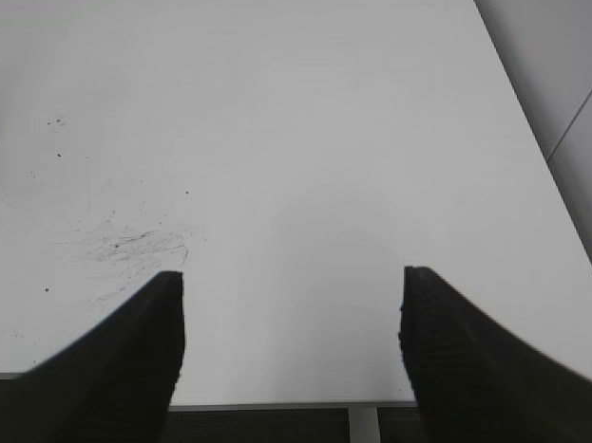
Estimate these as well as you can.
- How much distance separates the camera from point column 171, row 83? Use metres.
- about 0.521 metres
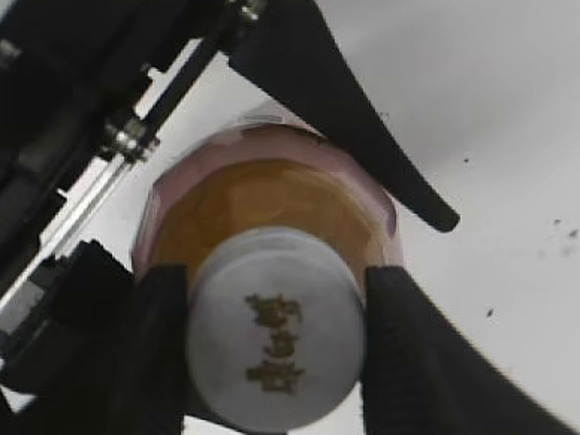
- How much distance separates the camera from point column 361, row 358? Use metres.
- about 0.112 metres
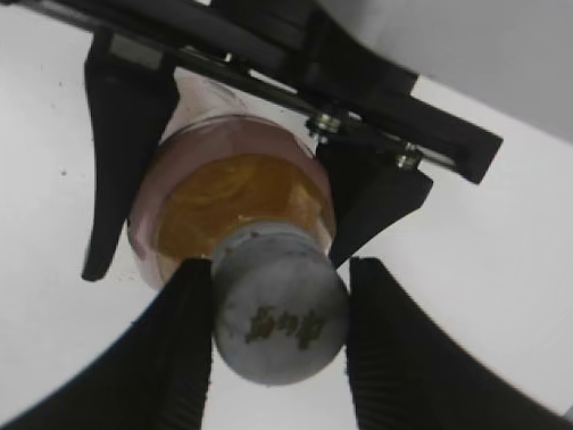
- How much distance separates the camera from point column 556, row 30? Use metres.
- about 0.081 metres
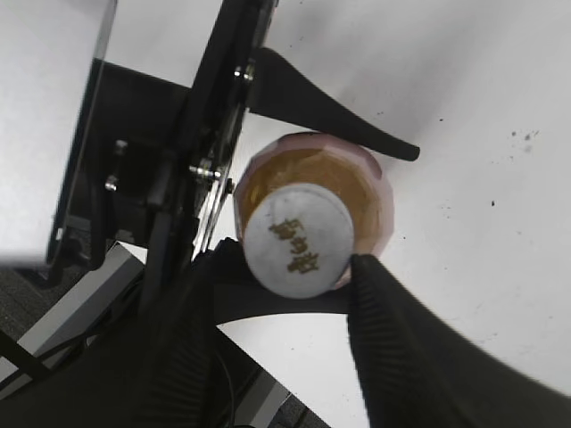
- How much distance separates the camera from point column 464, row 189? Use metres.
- about 0.313 metres
